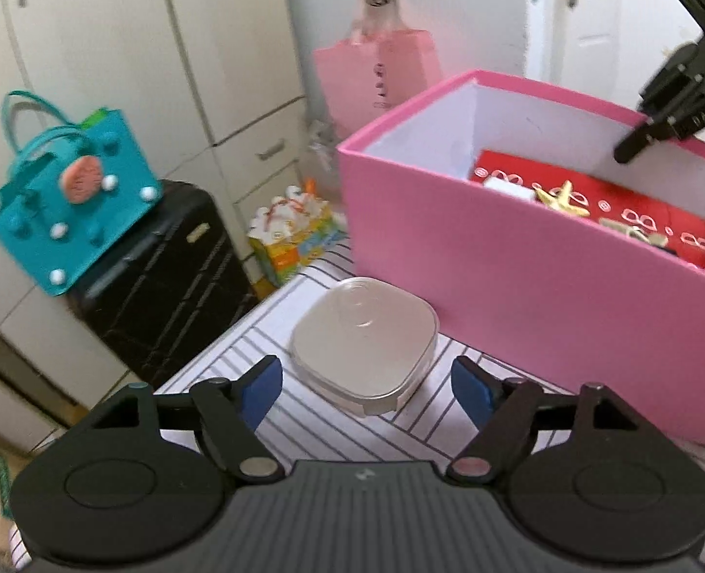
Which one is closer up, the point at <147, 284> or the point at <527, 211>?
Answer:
the point at <527, 211>
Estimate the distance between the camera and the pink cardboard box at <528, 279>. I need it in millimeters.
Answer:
156 mm
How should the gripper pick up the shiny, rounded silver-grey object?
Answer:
gently, by its opposite sides
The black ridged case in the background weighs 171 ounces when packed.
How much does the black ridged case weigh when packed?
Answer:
It weighs 171 ounces when packed.
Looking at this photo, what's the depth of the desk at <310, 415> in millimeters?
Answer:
203 mm
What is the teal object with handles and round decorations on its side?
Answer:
a tote bag
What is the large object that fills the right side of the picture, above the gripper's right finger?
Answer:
It is an open pink box with some items inside.
